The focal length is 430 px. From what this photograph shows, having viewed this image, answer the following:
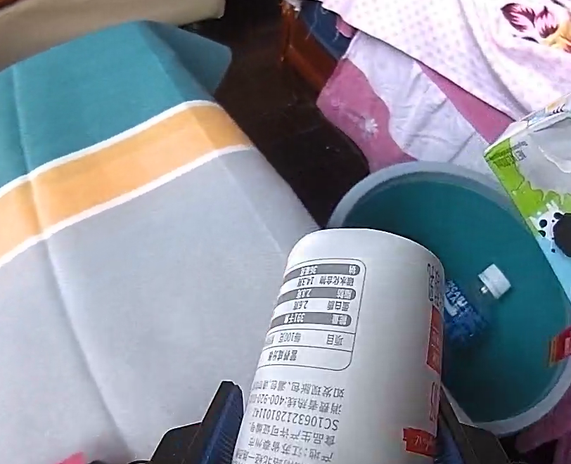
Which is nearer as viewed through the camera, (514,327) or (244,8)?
(514,327)

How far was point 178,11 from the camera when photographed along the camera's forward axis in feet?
3.02

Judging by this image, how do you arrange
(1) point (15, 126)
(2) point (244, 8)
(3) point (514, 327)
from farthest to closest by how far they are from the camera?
1. (2) point (244, 8)
2. (3) point (514, 327)
3. (1) point (15, 126)

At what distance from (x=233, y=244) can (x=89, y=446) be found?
12.8cm

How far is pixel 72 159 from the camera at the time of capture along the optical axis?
10.01 inches

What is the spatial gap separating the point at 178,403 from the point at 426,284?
0.14m

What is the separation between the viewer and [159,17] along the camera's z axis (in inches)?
35.45

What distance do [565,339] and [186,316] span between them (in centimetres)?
30.1

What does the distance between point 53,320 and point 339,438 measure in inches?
7.10

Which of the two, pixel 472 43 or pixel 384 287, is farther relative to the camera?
pixel 472 43

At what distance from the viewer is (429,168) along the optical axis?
36.0 centimetres

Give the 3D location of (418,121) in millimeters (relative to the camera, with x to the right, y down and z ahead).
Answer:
(168, -146, 529)

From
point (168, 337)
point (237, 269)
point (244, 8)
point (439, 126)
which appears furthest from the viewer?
point (244, 8)

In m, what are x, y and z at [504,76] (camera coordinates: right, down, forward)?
(0.212, -0.162, 0.372)

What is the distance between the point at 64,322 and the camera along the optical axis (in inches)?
7.83

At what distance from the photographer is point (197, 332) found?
20.4cm

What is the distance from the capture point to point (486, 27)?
0.38 m

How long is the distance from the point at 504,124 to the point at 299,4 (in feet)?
1.34

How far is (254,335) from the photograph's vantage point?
0.678ft

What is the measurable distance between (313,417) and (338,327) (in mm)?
20

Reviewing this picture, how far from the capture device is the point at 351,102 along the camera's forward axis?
0.65m

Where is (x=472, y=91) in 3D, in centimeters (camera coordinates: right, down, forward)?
(20.2, -16.1, 43.0)

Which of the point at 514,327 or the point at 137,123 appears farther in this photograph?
the point at 514,327
